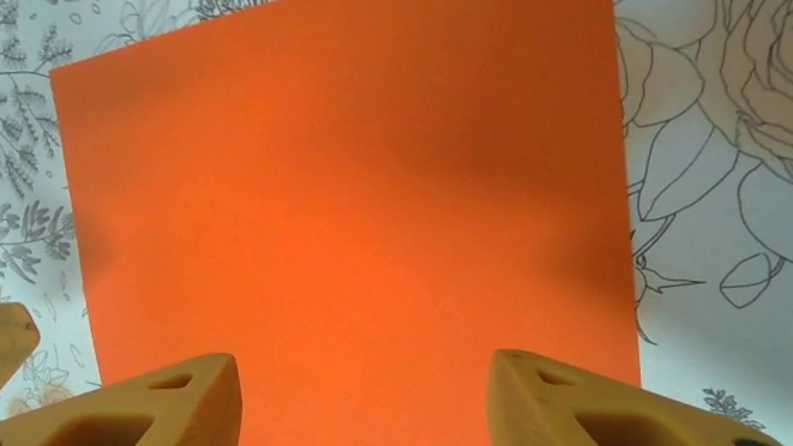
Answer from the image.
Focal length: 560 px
Query: The bright orange paper sheet near x=352, y=185: how do the jaws need to move on all three axes to get there?
Result: 0.3cm to the left, 1.0cm up and 5.2cm forward.
